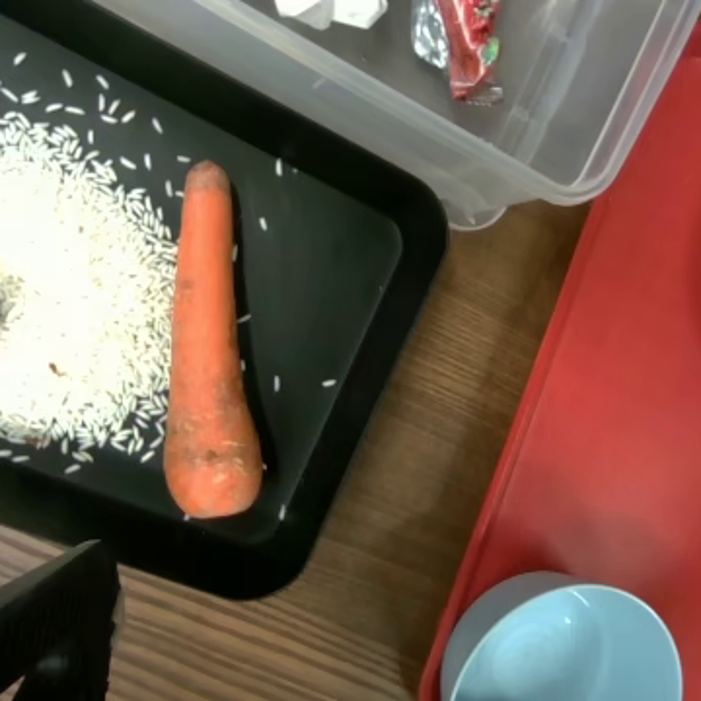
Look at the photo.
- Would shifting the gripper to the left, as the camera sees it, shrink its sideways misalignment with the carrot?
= yes
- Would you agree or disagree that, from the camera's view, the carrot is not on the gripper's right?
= agree
